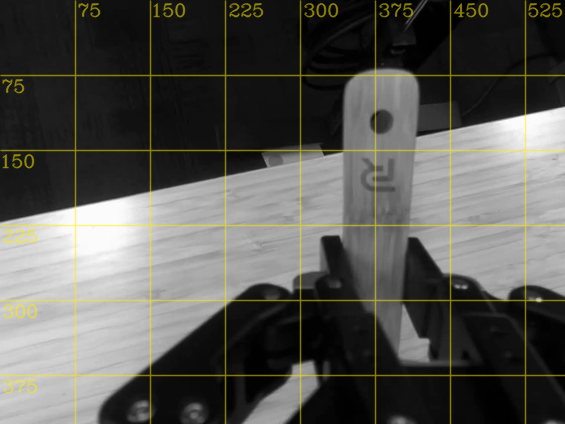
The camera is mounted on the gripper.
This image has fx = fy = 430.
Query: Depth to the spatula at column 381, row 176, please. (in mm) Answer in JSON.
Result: {"result_mm": 145}
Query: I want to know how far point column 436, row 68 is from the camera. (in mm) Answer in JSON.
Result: {"result_mm": 1280}
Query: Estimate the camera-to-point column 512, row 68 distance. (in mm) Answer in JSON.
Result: {"result_mm": 1301}
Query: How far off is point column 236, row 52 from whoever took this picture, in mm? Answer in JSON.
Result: {"result_mm": 1110}
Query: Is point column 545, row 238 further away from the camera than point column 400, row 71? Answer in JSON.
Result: {"result": true}
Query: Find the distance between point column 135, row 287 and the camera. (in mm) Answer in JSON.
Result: {"result_mm": 244}
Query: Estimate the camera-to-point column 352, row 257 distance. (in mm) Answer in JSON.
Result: {"result_mm": 153}
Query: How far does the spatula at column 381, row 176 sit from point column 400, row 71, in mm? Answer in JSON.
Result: {"result_mm": 34}
